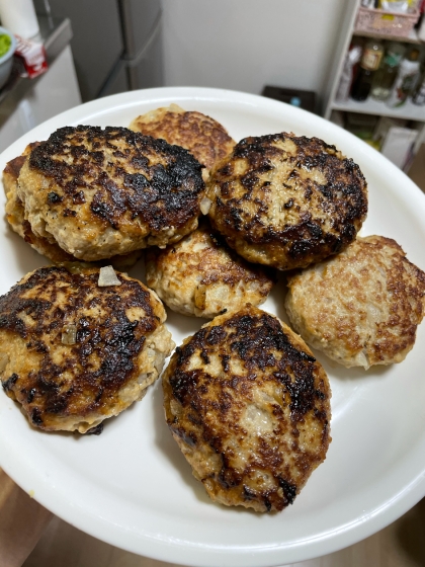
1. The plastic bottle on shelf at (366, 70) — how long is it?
0.7 feet.
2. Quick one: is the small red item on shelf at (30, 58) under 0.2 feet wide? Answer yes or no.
No
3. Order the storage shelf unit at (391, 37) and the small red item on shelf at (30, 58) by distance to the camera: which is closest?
The small red item on shelf.
